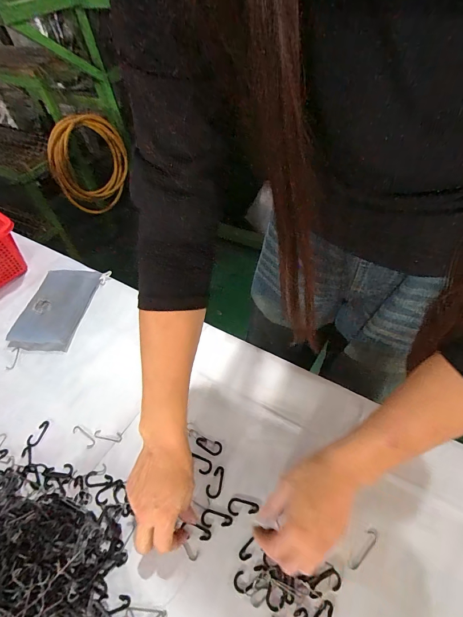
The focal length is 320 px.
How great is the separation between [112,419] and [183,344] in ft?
0.714

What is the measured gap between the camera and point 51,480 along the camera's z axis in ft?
1.371

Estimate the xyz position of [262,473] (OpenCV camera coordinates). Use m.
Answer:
(0.039, 0.208, 0.403)

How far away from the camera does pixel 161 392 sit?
32.9cm

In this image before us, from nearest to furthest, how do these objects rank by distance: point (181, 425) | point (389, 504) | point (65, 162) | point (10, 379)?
point (181, 425) → point (389, 504) → point (10, 379) → point (65, 162)

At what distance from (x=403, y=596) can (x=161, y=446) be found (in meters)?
0.288

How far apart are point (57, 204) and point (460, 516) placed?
5.624 ft

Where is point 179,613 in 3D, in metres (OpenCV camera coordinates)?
(-0.053, 0.315, 0.331)

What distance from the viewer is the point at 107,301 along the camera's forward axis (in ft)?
2.018

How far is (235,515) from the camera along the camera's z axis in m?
0.379

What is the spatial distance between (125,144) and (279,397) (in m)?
1.485

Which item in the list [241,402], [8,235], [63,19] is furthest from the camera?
[63,19]

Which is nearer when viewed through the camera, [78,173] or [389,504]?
[389,504]

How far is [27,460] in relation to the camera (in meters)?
0.439

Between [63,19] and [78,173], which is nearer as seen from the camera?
[78,173]

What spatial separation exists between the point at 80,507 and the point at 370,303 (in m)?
0.462

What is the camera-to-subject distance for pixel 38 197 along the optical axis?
1400mm

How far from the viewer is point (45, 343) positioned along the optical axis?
0.546m

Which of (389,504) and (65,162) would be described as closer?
(389,504)

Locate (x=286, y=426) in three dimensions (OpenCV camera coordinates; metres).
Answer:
(0.075, 0.160, 0.436)

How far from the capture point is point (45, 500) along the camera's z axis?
399 millimetres

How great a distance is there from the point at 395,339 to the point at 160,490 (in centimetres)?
35.1

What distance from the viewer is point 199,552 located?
36.0cm
